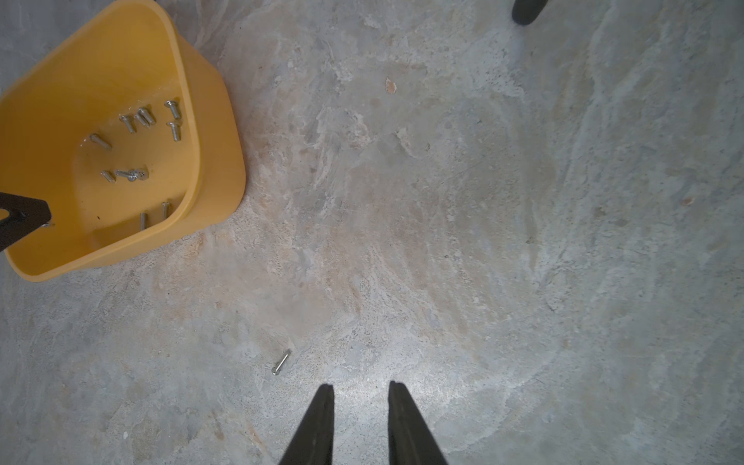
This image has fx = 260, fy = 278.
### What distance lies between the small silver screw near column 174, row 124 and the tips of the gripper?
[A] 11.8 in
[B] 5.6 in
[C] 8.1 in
A

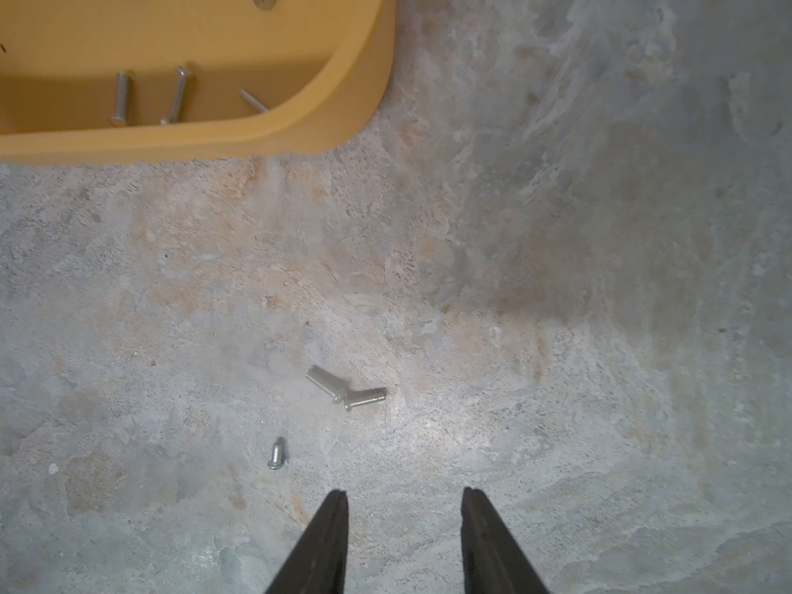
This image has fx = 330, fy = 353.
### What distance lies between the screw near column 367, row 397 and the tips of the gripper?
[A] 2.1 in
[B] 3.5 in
B

